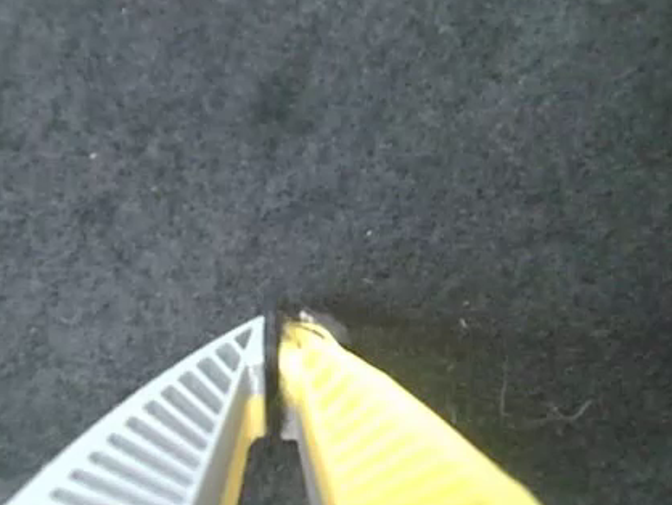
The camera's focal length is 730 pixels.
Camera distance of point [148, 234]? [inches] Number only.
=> 4.8
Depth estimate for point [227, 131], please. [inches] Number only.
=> 4.7
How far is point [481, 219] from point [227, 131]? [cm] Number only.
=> 4.4
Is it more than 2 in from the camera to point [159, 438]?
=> yes
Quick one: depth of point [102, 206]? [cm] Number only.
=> 12.2
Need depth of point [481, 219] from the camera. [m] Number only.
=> 0.121
